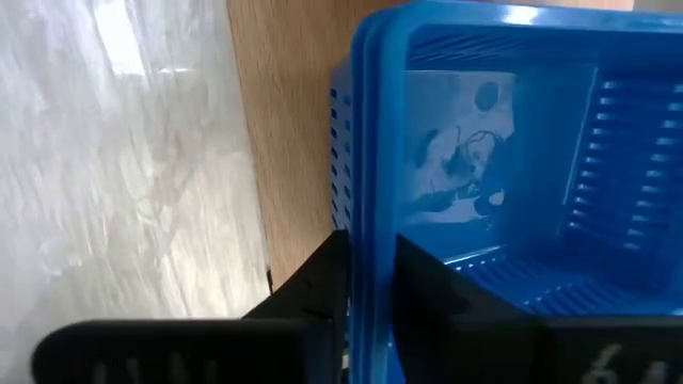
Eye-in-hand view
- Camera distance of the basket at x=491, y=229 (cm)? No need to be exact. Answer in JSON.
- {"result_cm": 23}
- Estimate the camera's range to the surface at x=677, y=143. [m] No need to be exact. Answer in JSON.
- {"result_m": 0.19}
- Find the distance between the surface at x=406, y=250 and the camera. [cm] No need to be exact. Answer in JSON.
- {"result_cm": 9}
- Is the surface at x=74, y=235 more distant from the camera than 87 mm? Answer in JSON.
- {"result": true}
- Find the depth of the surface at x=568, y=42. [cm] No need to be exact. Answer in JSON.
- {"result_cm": 11}
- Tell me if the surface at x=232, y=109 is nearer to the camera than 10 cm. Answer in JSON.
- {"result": false}
